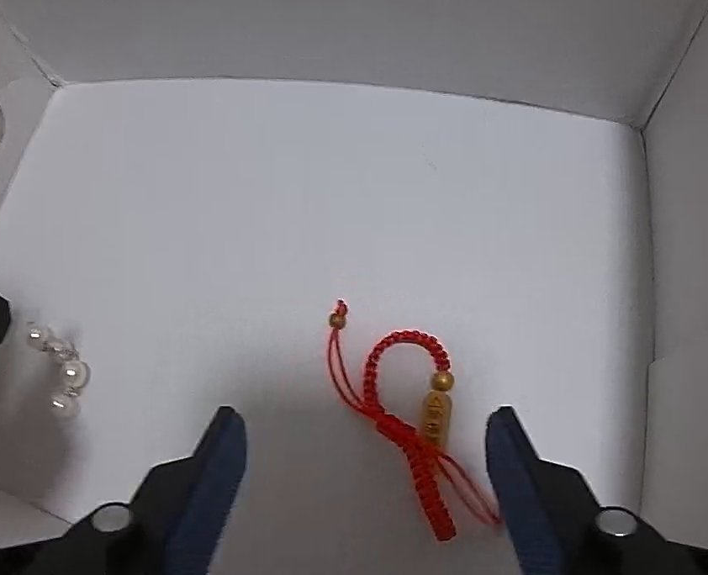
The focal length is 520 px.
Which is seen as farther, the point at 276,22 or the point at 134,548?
the point at 276,22

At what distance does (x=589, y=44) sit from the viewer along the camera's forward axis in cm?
17.6

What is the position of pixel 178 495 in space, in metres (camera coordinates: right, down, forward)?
(-0.031, 0.037, 0.083)

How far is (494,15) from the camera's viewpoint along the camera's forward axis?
177mm

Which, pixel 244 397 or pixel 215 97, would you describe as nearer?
pixel 244 397

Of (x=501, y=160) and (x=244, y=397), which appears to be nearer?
(x=244, y=397)

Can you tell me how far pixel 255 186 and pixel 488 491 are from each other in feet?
0.509

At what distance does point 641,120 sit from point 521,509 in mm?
195

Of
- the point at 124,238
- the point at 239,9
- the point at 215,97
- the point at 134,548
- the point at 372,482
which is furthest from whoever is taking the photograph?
the point at 215,97

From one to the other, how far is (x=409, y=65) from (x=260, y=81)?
0.246 feet

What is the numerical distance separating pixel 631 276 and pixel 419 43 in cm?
13.0

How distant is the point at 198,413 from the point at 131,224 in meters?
0.093

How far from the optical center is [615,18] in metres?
0.160

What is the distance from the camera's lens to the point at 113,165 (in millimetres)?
233

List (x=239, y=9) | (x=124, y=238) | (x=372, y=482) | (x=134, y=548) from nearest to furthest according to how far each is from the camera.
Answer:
(x=134, y=548)
(x=372, y=482)
(x=239, y=9)
(x=124, y=238)

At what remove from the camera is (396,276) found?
19.8cm

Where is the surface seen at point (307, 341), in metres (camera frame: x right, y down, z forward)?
(-0.018, 0.020, 0.193)

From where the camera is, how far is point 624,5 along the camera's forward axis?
0.499ft

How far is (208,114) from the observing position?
23.6cm

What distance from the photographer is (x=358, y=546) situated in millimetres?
167

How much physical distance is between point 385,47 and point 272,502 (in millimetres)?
189

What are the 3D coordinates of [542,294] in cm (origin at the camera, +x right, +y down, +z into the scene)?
(7.2, 0.3, 19.0)

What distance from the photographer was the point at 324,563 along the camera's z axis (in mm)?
166
